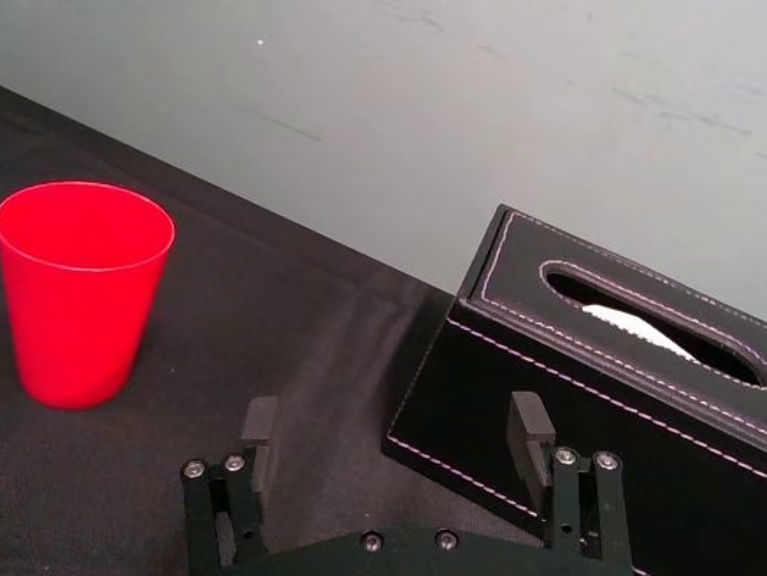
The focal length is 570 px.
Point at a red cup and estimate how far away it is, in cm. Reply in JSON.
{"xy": [84, 290], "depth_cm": 20.0}
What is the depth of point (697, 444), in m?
0.213
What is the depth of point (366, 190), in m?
0.723
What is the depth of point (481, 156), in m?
0.660
